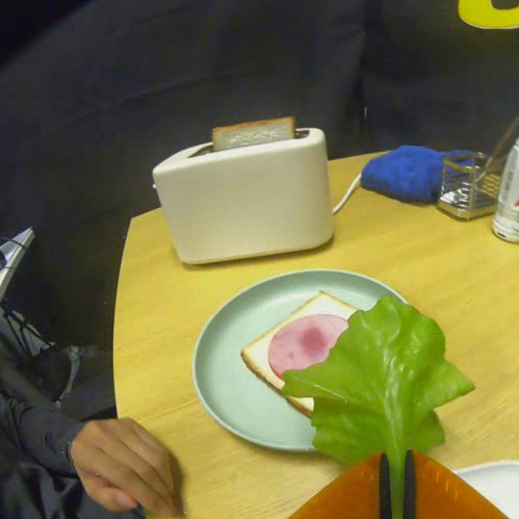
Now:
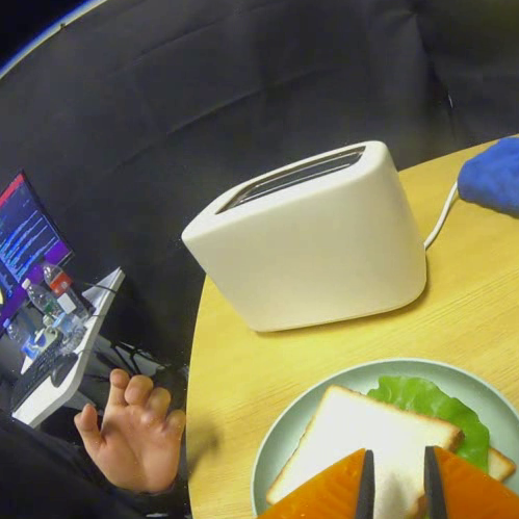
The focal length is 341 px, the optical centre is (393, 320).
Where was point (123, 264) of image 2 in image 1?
[36, 224]
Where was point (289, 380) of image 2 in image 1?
[212, 299]
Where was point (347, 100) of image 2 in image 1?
[277, 98]
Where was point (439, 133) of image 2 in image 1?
[348, 138]
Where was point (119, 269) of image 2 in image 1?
[31, 229]
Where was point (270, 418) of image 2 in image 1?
[199, 325]
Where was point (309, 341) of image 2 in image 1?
[231, 273]
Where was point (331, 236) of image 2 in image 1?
[274, 185]
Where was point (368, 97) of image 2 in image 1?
[295, 98]
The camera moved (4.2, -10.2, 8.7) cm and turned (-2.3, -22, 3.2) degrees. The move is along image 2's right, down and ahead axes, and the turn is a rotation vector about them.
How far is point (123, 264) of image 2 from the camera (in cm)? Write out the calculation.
Match in image 1: (36, 224)
Lens distortion: too large to triangulate
Depth by eye ≈ 82.6 cm
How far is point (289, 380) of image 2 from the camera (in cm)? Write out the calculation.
Match in image 1: (212, 299)
Lens distortion: too large to triangulate
Depth by eye ≈ 31.5 cm
